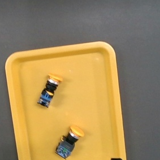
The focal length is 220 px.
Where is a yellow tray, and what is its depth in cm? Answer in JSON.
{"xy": [65, 113], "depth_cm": 55.8}
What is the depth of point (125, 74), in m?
0.541
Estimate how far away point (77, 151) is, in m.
0.564
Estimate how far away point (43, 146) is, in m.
0.569
